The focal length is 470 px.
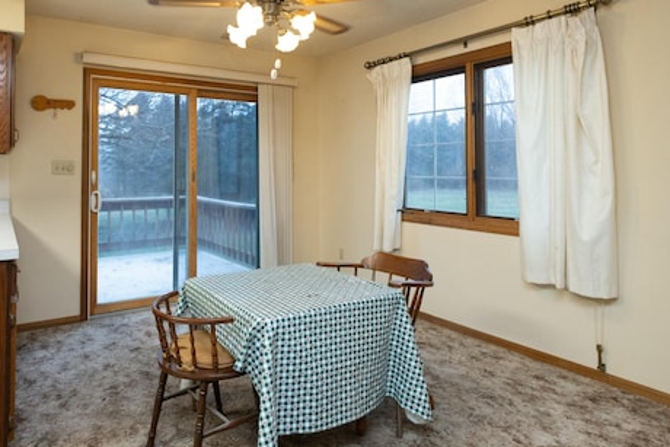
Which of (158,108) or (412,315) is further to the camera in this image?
(158,108)

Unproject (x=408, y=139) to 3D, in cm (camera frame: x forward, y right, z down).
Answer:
(420, 63, -74)

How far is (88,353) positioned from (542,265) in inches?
122

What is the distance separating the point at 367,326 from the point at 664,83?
2.15 meters

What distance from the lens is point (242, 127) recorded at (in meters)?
4.65

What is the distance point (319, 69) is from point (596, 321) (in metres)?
3.53

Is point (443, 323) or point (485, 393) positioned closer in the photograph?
point (485, 393)

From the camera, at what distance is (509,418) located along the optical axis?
2.46 metres

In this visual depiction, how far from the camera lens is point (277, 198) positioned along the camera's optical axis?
4728mm

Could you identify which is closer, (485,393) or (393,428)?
(393,428)

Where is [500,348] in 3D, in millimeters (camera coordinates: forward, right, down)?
(3491, 1176, 905)

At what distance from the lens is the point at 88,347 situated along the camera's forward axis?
3162 millimetres

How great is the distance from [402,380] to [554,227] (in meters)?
1.60

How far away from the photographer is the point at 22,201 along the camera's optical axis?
339cm

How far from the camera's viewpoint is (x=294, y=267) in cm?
265

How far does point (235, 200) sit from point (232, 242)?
0.43 m

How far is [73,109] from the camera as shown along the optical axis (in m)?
3.61

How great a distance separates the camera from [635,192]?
2.83m

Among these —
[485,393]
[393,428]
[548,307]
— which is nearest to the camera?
[393,428]

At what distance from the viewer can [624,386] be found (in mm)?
2899

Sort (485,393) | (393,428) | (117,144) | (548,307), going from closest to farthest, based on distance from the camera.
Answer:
(393,428), (485,393), (548,307), (117,144)

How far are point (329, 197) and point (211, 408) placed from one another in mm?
3143

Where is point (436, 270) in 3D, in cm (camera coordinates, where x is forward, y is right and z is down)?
(398, 83, 39)
